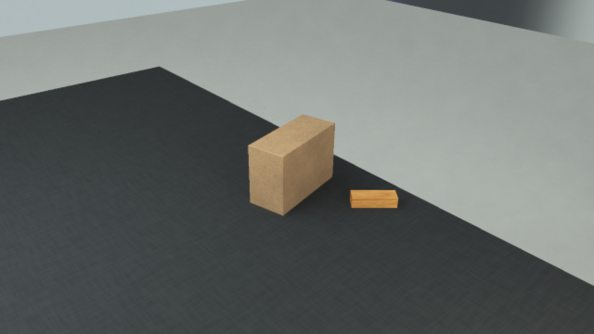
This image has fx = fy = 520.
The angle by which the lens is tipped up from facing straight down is 61°.
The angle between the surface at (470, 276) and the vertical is 90°.
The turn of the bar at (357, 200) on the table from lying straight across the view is 1°.
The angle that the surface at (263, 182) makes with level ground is 90°.
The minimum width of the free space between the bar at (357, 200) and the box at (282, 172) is 3 inches.
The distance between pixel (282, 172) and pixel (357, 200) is 7 inches.
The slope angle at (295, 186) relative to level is 90°.
